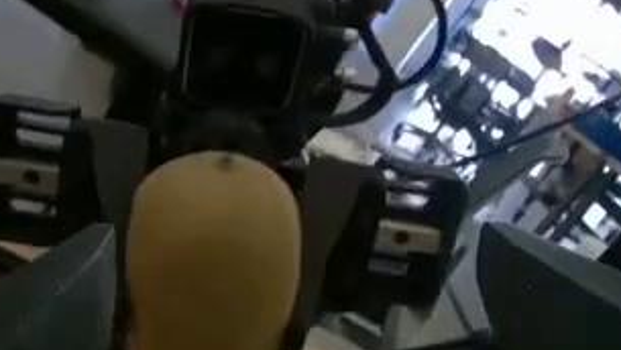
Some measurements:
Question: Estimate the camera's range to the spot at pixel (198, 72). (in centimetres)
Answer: 25.2 cm.

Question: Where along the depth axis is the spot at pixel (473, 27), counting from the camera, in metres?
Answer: 5.069 m.

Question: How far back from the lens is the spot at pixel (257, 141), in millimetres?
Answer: 257 mm.

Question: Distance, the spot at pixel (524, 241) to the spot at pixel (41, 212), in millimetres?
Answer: 196 mm.

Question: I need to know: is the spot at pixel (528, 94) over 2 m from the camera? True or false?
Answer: True.

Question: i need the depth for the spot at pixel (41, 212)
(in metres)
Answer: 0.244 m.

